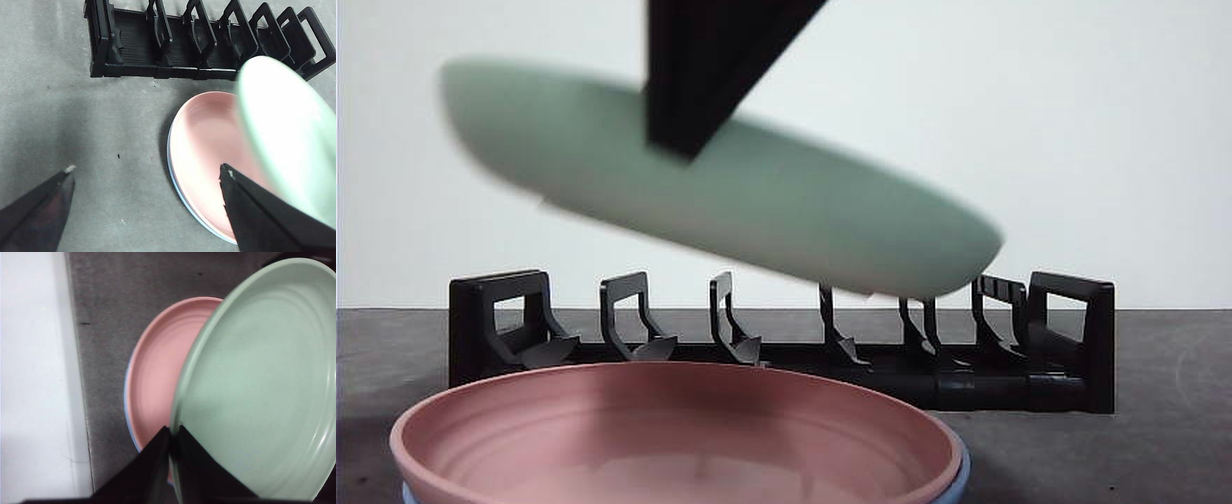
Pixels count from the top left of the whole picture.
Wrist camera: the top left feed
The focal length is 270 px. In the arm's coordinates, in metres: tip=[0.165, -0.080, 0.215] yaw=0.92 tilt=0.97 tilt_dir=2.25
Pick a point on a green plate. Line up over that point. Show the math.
Green plate: pixel (287, 137)
Where the gripper would land: (88, 236)
Offset right in the picture ~ 0.187 m
Offset up in the picture ~ 0.088 m
Picture right, in the arm's axes = (cos(yaw), sin(yaw)) = (cos(0.92), sin(0.92)) = (0.606, 0.796)
Picture up, in the arm's axes = (-sin(yaw), cos(yaw)) = (-0.796, 0.606)
Move = offset right * picture right + offset up * picture up = 0.187 * (0.606, 0.796) + 0.088 * (-0.796, 0.606) = (0.043, 0.202) m
New position = tip + move = (0.165, -0.080) + (0.043, 0.202) = (0.208, 0.122) m
Distance to move = sqrt(0.043**2 + 0.202**2) = 0.207 m
Lined up before moving (within 0.02 m)? 0.207 >= 0.02, so no
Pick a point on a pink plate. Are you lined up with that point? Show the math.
Pink plate: pixel (203, 156)
Where the gripper would land: (88, 236)
Offset right in the picture ~ 0.142 m
Offset up in the picture ~ 0.103 m
Picture right, in the arm's axes = (cos(yaw), sin(yaw)) = (cos(0.92), sin(0.92)) = (0.606, 0.796)
Picture up, in the arm's axes = (-sin(yaw), cos(yaw)) = (-0.796, 0.606)
Move = offset right * picture right + offset up * picture up = 0.142 * (0.606, 0.796) + 0.103 * (-0.796, 0.606) = (0.004, 0.175) m
New position = tip + move = (0.165, -0.080) + (0.004, 0.175) = (0.169, 0.095) m
Distance to move = sqrt(0.004**2 + 0.175**2) = 0.175 m
Lined up (within 0.02 m)? 0.175 >= 0.02, so no
